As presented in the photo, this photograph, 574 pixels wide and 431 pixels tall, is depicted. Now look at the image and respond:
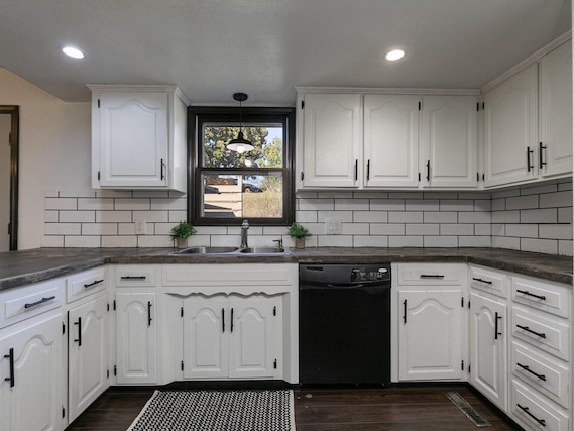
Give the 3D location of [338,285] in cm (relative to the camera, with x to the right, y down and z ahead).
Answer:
(34, 47, 202)

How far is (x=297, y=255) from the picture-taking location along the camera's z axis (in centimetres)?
205

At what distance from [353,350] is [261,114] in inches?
80.6

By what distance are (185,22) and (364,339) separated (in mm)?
2173

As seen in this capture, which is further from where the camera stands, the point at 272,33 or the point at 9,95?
the point at 9,95

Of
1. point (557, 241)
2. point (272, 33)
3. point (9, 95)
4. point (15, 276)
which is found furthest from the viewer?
point (9, 95)

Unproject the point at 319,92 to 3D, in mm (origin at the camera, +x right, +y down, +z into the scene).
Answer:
(252, -958, 2351)

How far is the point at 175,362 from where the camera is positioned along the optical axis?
2044 millimetres

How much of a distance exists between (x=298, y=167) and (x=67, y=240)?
2084 millimetres

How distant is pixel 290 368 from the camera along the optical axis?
6.65 ft

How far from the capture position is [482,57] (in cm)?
192

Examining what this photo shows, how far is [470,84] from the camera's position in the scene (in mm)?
2298

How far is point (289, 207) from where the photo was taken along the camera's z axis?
8.77ft

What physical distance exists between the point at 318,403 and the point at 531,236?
195 centimetres

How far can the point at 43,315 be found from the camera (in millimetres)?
1459

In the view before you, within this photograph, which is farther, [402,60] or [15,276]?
[402,60]

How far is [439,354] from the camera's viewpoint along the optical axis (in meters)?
2.06

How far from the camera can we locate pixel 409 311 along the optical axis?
205 centimetres

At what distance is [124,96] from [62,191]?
105 cm

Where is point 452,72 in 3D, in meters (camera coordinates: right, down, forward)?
(1.16, -1.00, 2.11)

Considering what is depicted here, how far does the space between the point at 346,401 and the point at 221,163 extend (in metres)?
2.08

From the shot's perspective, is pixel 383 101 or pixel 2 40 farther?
pixel 383 101

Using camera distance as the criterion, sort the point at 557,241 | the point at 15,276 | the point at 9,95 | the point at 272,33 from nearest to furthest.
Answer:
1. the point at 15,276
2. the point at 272,33
3. the point at 557,241
4. the point at 9,95
